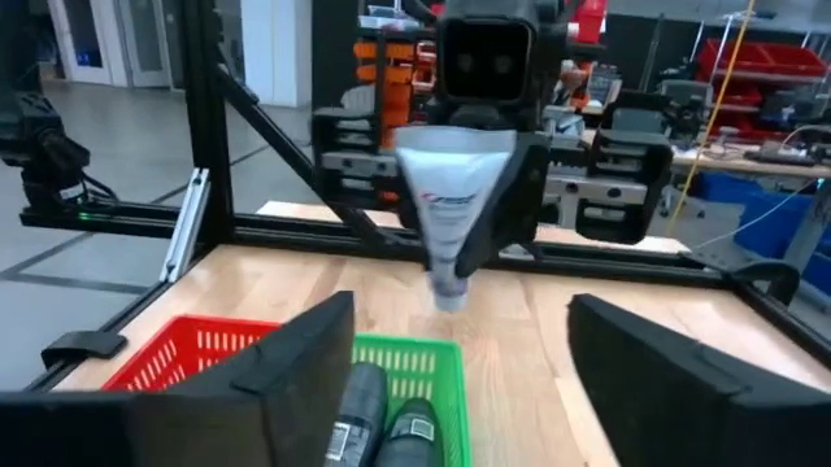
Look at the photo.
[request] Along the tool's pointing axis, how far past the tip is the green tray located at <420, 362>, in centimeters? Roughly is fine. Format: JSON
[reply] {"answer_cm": 19}
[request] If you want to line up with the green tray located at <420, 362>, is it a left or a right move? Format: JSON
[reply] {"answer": "left"}
